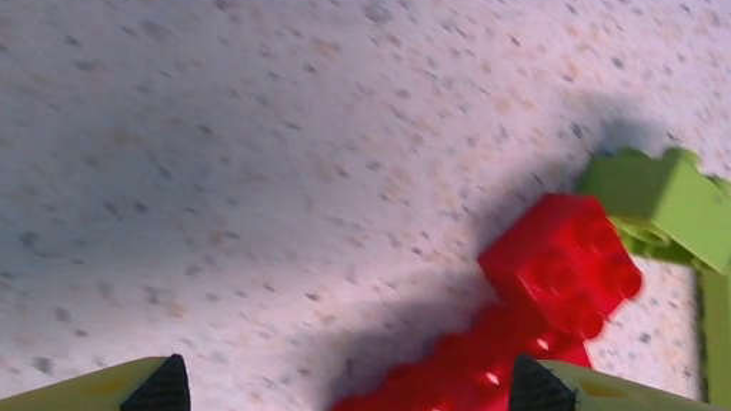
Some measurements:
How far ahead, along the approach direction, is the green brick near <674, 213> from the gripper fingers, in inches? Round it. 2 inches
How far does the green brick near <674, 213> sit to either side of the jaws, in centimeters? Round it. Right by 8 centimeters
